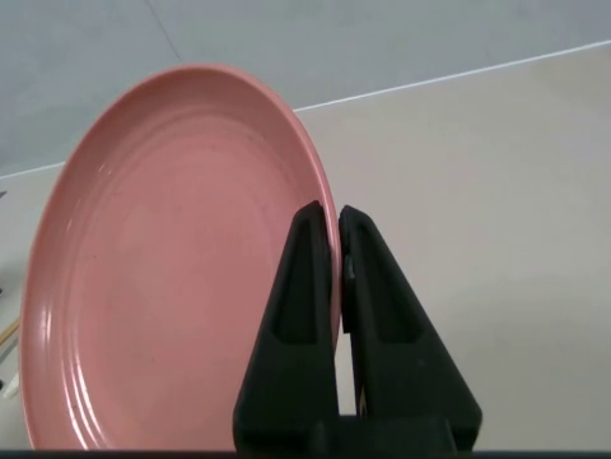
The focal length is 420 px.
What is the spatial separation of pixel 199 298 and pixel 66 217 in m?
0.07

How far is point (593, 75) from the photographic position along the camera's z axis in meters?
0.46

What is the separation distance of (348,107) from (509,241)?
364mm

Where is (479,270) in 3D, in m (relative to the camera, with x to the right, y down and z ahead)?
(0.140, 0.034, 0.335)

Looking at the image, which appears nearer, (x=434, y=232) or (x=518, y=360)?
(x=518, y=360)

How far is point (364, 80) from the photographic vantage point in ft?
2.08

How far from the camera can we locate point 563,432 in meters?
0.24

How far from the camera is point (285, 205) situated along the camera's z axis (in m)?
0.13

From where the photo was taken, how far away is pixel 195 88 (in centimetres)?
14.9

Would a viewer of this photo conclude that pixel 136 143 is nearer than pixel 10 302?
Yes

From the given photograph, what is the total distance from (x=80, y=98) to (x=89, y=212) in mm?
796

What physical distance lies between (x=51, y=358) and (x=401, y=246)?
0.29 metres

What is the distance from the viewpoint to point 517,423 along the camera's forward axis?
248 mm

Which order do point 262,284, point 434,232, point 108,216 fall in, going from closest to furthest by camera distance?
point 262,284 → point 108,216 → point 434,232

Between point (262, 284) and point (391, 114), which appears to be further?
point (391, 114)

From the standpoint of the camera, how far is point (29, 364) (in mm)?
169

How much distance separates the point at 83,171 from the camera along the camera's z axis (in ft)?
0.57

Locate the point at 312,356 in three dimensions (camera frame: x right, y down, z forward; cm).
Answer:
(0.1, 2.3, 7.6)

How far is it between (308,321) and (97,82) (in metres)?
0.88

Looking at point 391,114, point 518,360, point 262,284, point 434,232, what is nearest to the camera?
point 262,284

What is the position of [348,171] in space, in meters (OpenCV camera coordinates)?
(0.051, -0.070, 0.506)

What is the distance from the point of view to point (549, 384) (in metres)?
0.26
